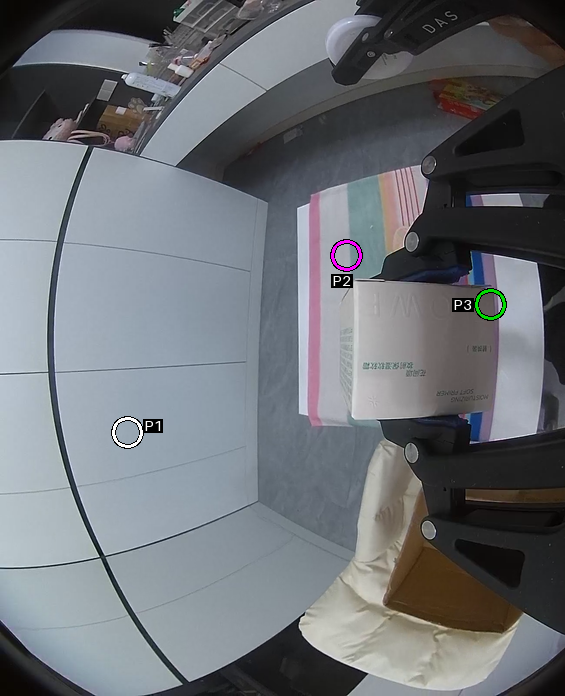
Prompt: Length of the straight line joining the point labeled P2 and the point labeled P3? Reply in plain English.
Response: The point labeled P3 lies at a distance from the point labeled P2 of about 52.5 centimeters.

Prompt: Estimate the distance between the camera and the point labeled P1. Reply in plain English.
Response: From where the picture was taken, the point labeled P1 is about 88.6 centimeters away.

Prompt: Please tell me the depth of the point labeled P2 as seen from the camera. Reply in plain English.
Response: The depth at the point labeled P2 is 56.0 centimeters.

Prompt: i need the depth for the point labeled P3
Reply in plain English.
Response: The point labeled P3 lies at roughly 7.3 centimeters from the camera.

